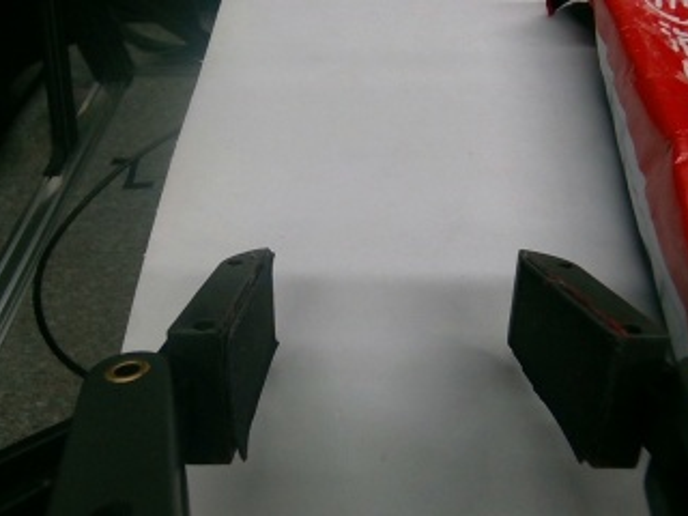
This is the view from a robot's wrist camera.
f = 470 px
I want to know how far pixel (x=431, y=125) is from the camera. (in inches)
About 6 in
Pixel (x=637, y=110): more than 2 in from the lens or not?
Yes
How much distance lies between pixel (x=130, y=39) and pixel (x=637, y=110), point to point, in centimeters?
About 140 cm
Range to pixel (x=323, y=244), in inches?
About 5 in
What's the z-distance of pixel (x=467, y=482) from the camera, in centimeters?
About 10 cm
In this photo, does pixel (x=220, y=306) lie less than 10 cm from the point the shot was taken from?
Yes
